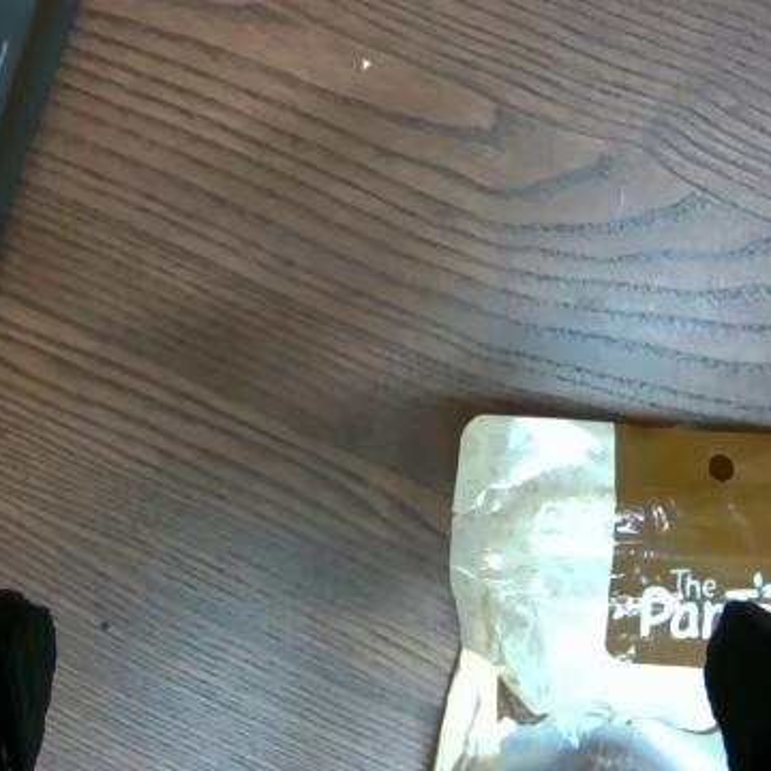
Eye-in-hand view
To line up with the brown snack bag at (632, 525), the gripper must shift right.
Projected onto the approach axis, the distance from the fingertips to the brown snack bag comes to 3.3 inches.
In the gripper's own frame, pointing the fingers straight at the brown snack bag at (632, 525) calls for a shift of 2.9 inches to the right and 1.8 inches down.
